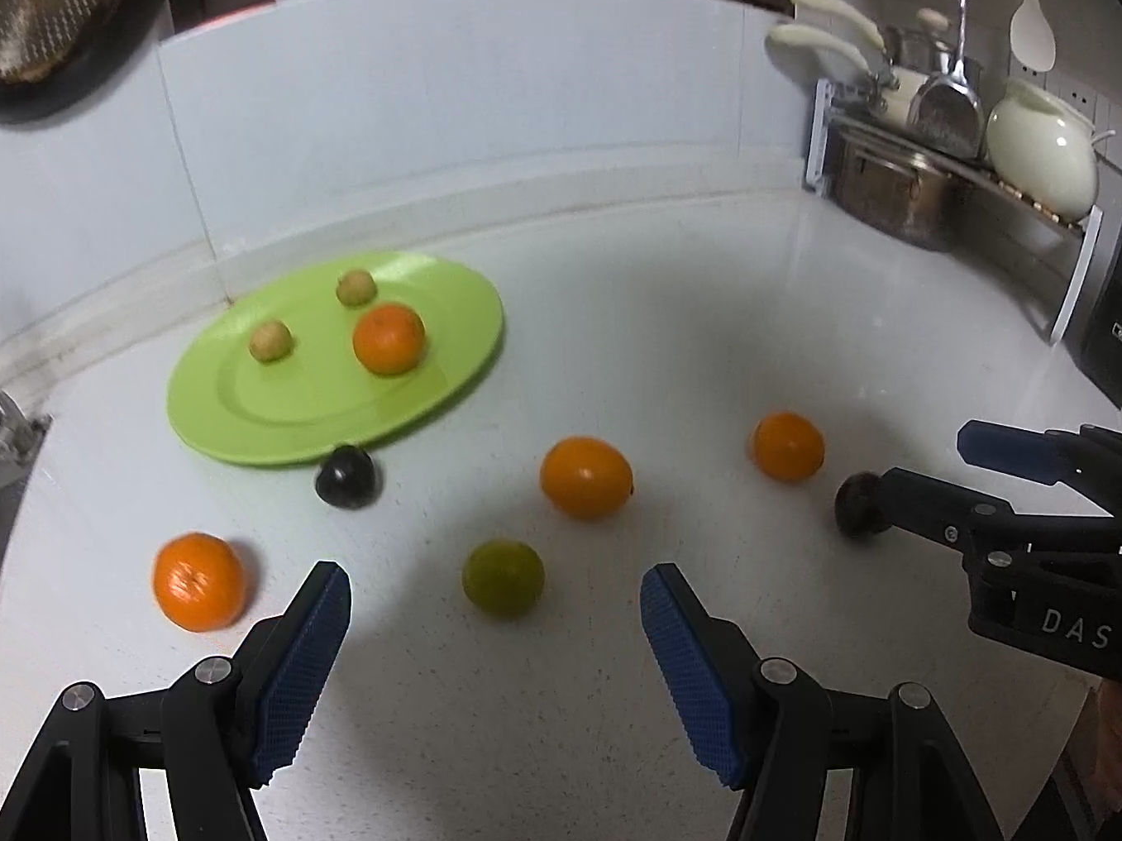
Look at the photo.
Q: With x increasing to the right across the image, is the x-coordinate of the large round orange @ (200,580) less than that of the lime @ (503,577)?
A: Yes
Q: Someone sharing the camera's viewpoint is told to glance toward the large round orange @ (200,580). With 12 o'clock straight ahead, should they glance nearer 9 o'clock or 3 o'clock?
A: 9 o'clock
